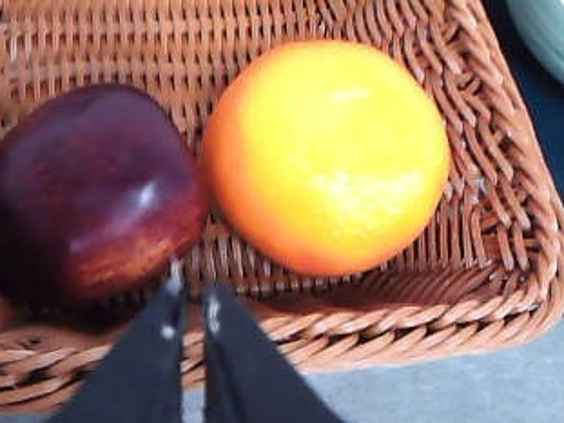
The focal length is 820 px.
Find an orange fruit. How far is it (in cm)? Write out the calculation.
Pixel: (325, 144)
Edge pixels: (243, 72), (411, 240)
Size in the image = sqrt((411 - 243)^2 + (240 - 72)^2) = 238 px
True size: about 7.3 cm
Distance from the camera = focal length * true size / size in the image = 820 * 7.3 / 238 = 25.2 cm
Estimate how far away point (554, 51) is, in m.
0.326
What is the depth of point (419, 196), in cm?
24.4
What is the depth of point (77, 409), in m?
0.088
